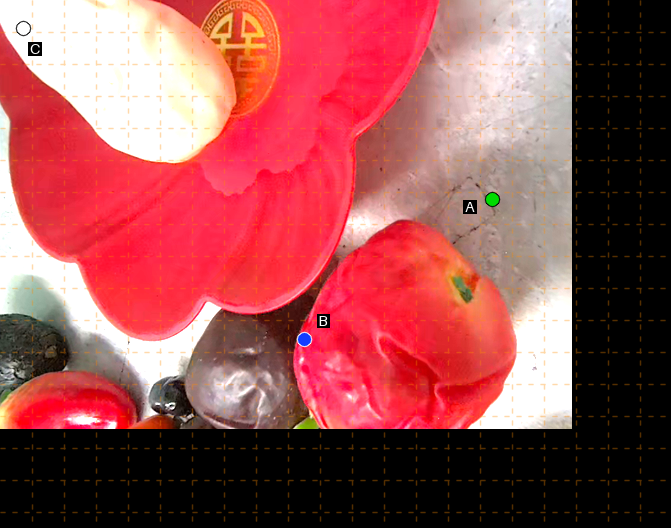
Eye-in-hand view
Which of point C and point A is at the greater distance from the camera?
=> point C
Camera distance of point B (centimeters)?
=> 13.5 centimetres
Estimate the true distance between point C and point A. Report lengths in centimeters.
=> 19.8 centimetres
